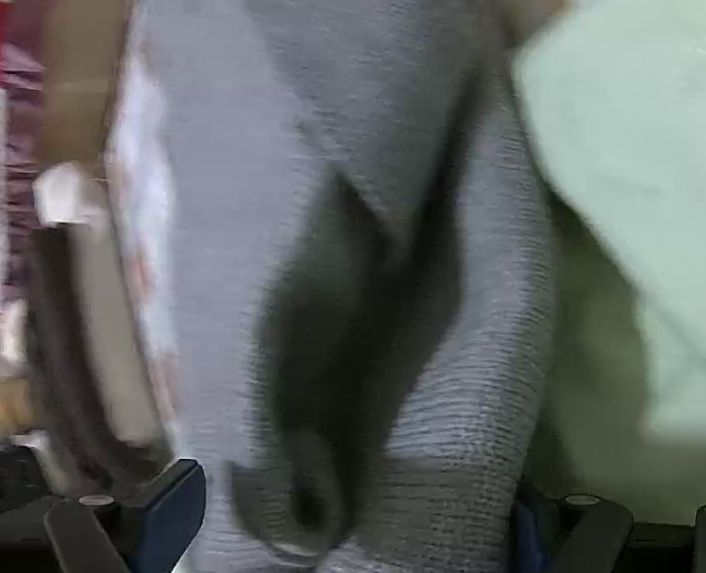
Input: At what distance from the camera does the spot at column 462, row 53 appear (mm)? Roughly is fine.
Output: 143 millimeters
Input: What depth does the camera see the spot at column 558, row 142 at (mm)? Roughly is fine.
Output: 137 millimeters
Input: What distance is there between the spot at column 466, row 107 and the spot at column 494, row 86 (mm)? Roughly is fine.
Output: 9 millimeters
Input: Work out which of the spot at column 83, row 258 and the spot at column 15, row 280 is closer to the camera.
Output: the spot at column 83, row 258
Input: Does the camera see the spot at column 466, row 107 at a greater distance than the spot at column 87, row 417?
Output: no
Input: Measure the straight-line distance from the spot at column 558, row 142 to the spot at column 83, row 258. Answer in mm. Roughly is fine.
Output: 665 millimeters
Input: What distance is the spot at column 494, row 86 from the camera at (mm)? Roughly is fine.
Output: 145 millimeters
